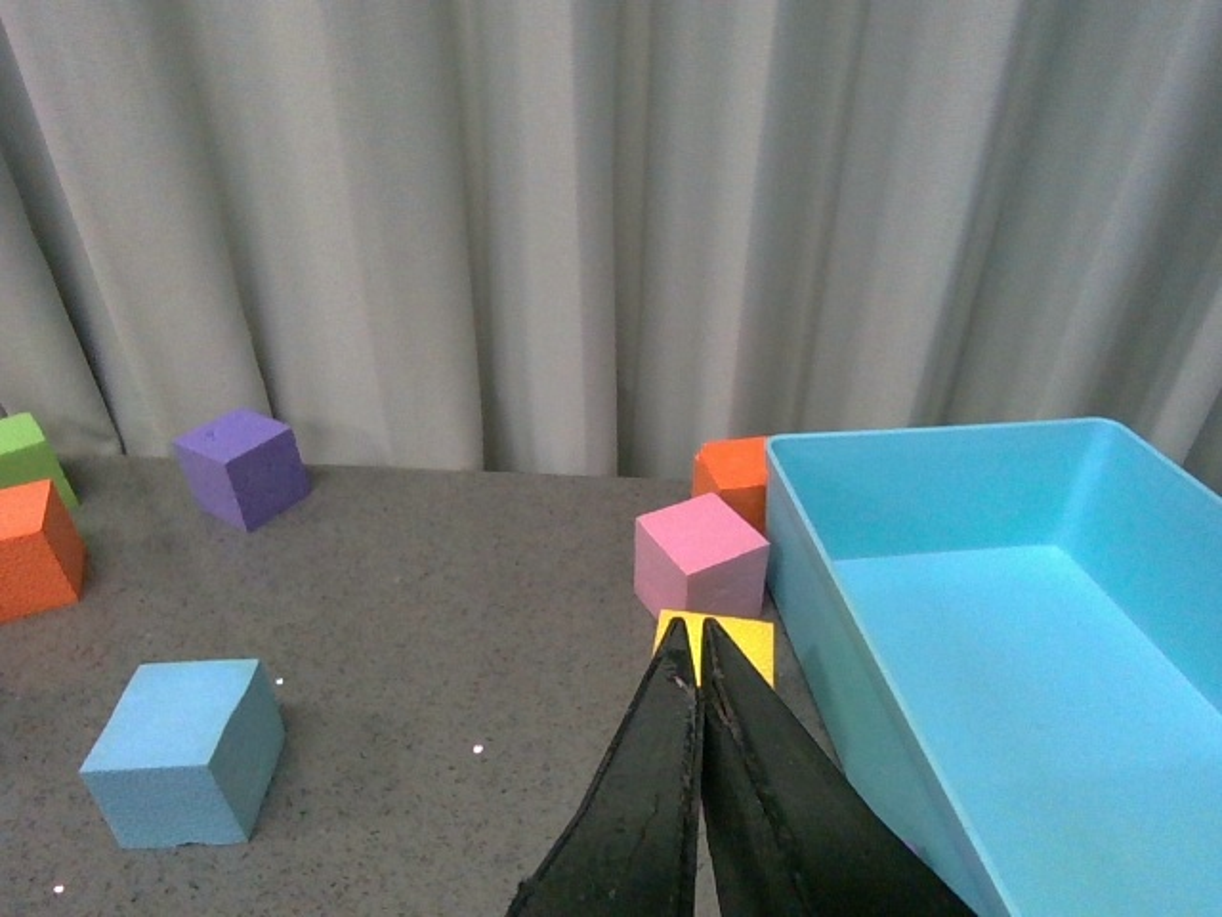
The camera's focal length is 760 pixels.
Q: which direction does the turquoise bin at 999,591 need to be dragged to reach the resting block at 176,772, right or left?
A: left
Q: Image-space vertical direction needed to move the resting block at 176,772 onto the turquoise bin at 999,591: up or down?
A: up
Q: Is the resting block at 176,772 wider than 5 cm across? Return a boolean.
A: true
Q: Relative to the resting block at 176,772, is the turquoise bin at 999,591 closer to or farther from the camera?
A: farther
